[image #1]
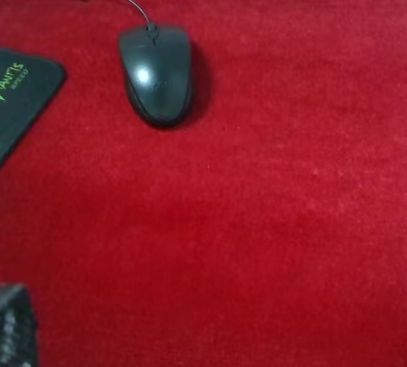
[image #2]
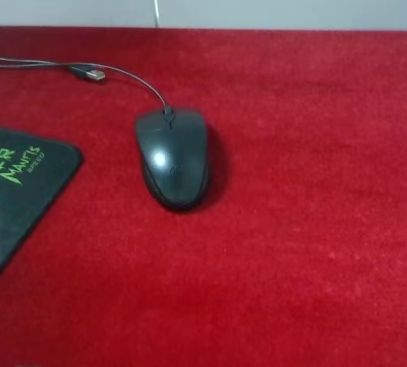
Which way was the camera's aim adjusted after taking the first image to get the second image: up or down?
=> Up.
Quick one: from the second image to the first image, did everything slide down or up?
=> Up.
